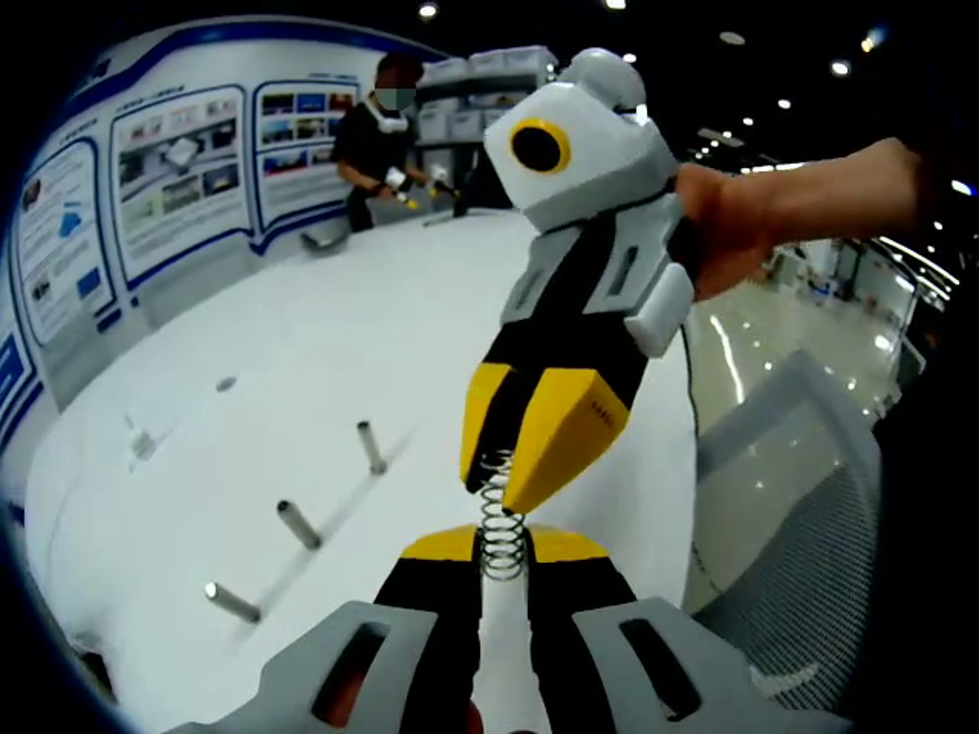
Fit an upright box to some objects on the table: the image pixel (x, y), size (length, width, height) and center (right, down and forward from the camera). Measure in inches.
1. silver metal cylinder: [289, 514]; [0.6, 0.4, 2.2]; [-5.6, 4.7, 7.5] in

